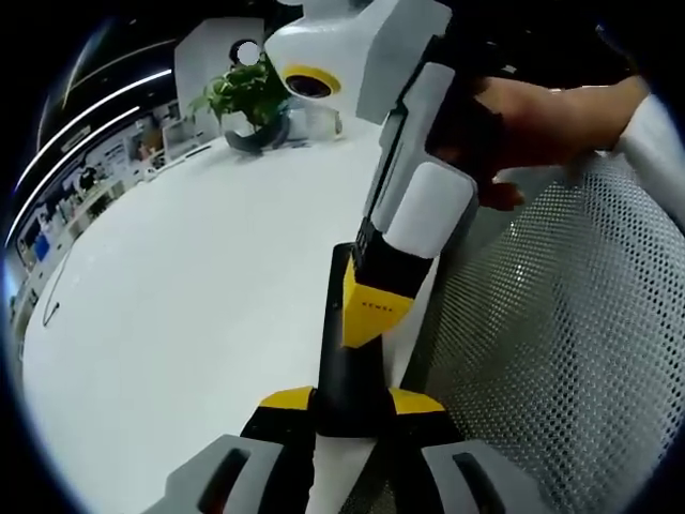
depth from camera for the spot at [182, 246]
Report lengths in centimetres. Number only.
22.6
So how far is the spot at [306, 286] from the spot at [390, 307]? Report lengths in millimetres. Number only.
106
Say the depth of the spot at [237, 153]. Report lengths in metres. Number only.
0.504
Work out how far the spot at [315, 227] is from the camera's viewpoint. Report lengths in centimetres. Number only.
23.7
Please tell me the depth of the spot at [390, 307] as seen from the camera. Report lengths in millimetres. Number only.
90
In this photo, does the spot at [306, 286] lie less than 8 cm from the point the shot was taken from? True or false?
False
